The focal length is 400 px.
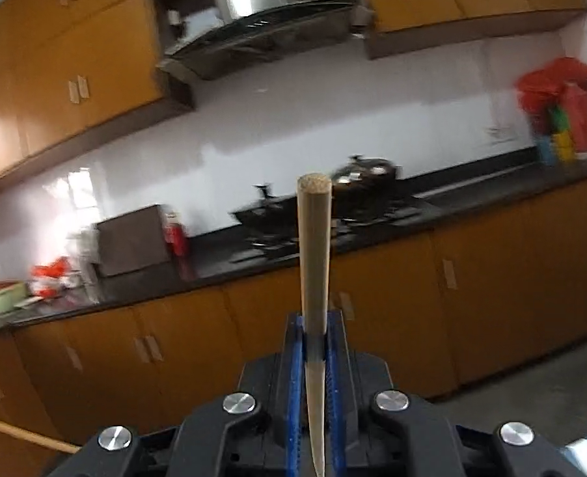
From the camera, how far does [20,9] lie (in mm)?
1490

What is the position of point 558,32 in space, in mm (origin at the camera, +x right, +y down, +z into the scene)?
(1438, -1121, 1627)

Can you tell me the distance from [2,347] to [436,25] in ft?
7.792

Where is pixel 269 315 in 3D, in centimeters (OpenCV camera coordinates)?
(-8.8, 27.5, 141.5)

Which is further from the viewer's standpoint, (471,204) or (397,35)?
(397,35)

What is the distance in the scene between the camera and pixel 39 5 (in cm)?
148.0

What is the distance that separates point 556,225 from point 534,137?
64.5cm

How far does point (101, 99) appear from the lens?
1.534m

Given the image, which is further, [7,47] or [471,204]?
[7,47]

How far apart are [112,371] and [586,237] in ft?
6.563

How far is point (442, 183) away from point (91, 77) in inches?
66.95

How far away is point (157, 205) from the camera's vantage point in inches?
76.41

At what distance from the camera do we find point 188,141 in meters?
1.911

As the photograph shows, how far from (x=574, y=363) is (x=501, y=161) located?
103.2cm

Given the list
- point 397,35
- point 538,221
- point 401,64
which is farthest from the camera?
point 401,64

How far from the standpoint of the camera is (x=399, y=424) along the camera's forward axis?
69 millimetres

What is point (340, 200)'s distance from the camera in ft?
5.250

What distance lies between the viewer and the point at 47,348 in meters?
1.531

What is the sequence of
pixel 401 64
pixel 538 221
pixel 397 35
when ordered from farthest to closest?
pixel 401 64, pixel 397 35, pixel 538 221

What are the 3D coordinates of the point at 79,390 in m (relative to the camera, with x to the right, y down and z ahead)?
(-0.982, 0.698, 1.553)

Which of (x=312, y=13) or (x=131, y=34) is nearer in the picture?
(x=312, y=13)

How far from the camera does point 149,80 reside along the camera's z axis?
1.505 meters

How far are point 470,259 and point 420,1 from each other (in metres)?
1.053
